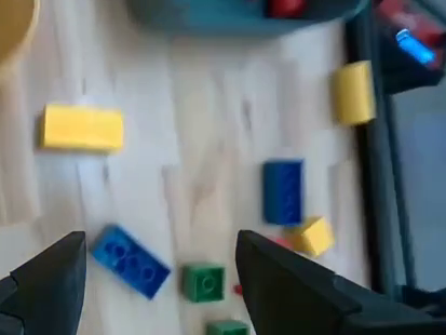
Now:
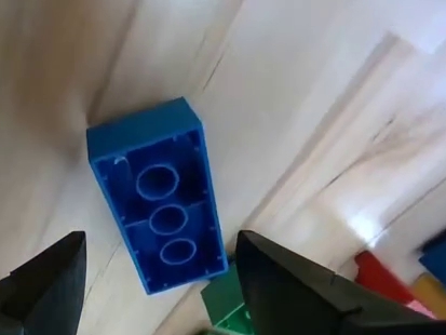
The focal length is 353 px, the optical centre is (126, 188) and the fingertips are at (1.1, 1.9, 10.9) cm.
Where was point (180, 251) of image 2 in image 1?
[148, 272]
